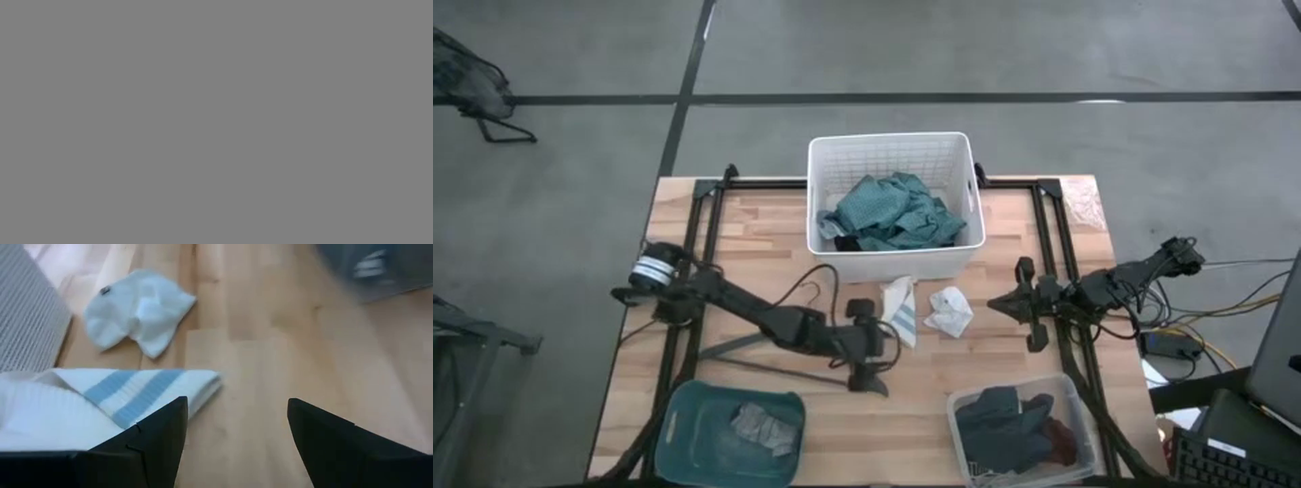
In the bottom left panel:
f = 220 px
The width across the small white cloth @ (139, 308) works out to 8 centimetres.
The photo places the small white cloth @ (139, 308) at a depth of 21 centimetres.
